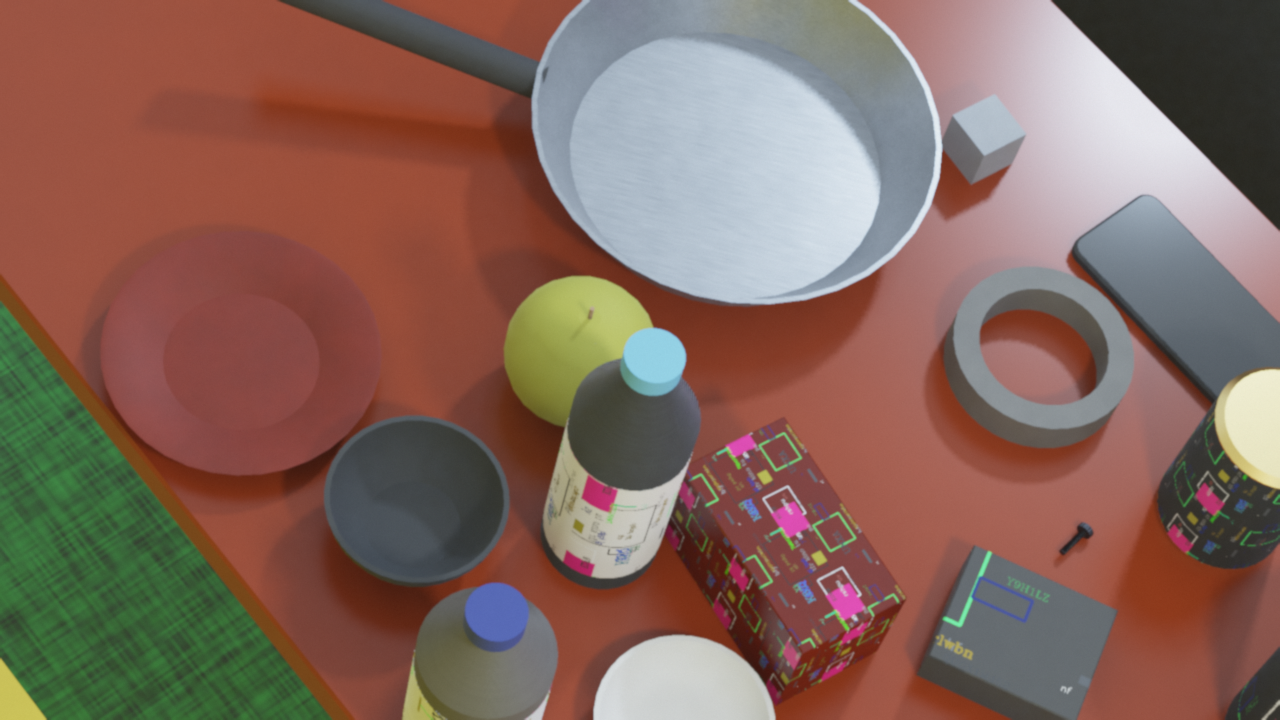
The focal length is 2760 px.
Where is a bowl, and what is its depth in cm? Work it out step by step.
Location: (416, 500)
Edge pixels: (353, 437), (479, 563)
Apparent span = sqrt((479 - 353)^2 + (563 - 437)^2) = 178 px
True span: about 9.6 cm
Depth = focal length * true span / apparent span = 2760 * 9.6 / 178 = 148.9 cm
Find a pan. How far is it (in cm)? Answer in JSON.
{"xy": [714, 134], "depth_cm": 163.5}
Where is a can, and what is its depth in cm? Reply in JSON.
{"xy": [1229, 477], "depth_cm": 146.9}
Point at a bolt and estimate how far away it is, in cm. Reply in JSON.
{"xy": [1082, 533], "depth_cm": 153.8}
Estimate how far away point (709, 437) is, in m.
1.541
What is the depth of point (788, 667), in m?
1.429
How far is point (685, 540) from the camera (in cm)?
148.3
